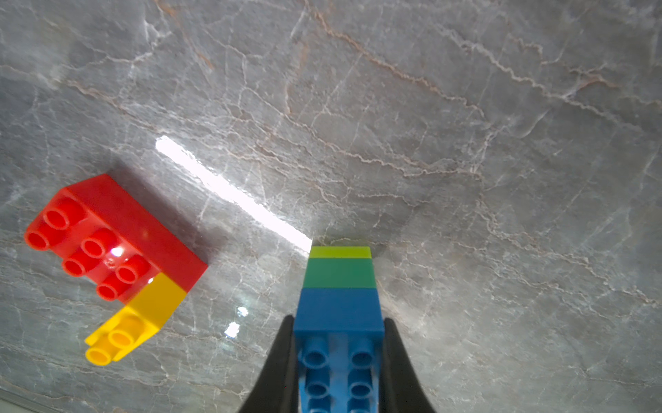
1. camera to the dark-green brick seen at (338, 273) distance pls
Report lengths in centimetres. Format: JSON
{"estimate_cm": 10.4}
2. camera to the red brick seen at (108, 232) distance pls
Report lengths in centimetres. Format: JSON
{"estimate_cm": 10.1}
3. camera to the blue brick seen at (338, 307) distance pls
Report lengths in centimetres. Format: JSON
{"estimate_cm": 8.8}
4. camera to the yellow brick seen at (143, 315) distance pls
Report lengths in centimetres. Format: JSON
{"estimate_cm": 9.5}
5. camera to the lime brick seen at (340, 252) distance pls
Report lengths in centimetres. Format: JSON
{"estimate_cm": 11.8}
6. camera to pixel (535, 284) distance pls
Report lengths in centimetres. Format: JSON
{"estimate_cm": 13.3}
